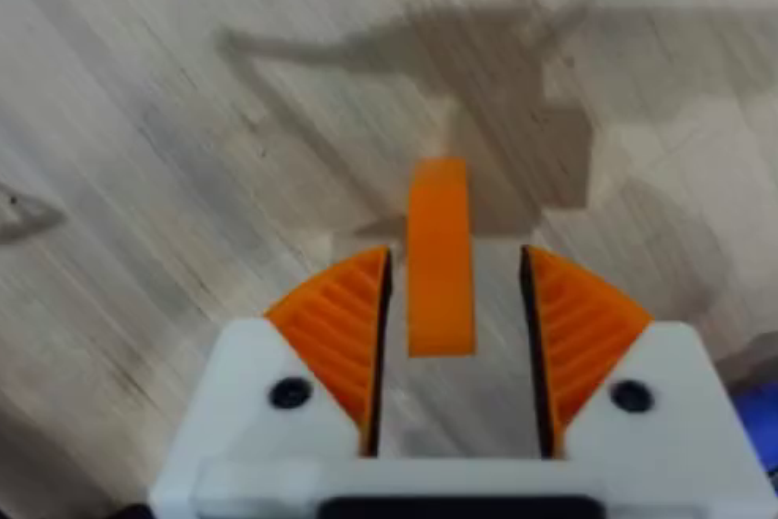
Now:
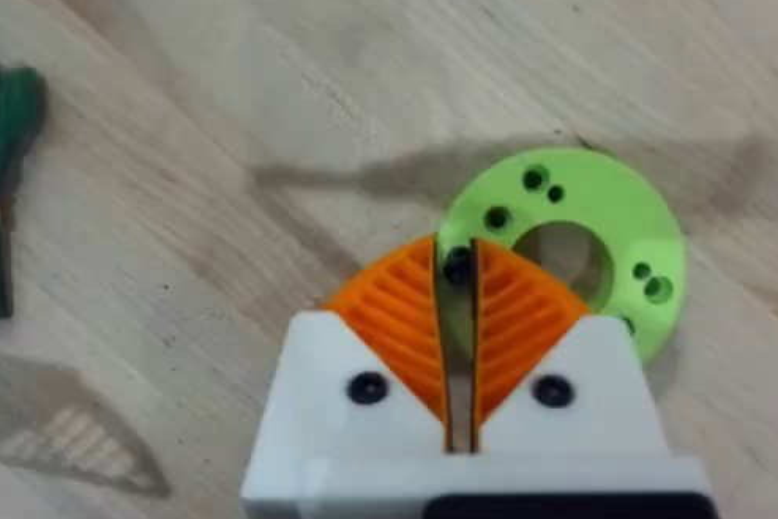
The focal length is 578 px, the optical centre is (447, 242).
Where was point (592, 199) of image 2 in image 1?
out of view
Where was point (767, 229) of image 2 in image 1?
out of view
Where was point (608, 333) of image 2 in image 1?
moved
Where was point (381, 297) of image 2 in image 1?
moved
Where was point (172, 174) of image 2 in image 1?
out of view
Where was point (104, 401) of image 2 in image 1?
out of view
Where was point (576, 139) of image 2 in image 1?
out of view
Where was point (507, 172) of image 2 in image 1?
out of view
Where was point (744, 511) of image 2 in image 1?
[712, 158]
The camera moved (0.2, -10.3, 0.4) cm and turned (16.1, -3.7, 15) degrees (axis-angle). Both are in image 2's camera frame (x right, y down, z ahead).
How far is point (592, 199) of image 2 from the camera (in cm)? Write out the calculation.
Same point in image 1: out of view, so can't triangulate
Depth by eye ~ 19.9 cm
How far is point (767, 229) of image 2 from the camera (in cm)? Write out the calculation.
Same point in image 1: out of view, so can't triangulate
Depth by eye ~ 21.9 cm
